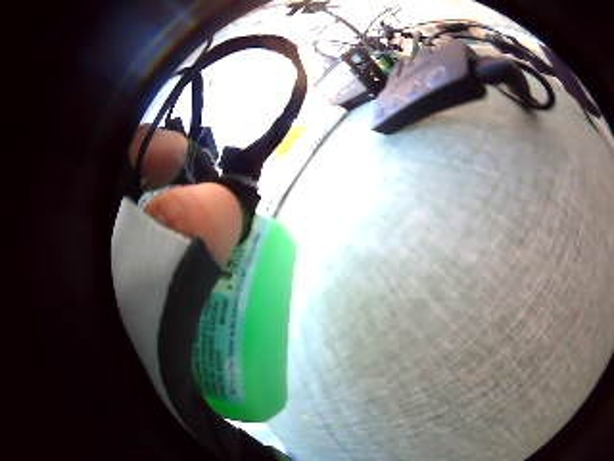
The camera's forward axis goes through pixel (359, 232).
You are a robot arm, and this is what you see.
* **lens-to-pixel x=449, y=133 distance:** 7.9 centimeters
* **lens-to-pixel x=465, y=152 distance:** 6.8 centimeters
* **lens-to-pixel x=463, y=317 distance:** 4.4 centimeters
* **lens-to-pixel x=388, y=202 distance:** 9.1 centimeters
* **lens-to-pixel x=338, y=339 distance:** 7.6 centimeters
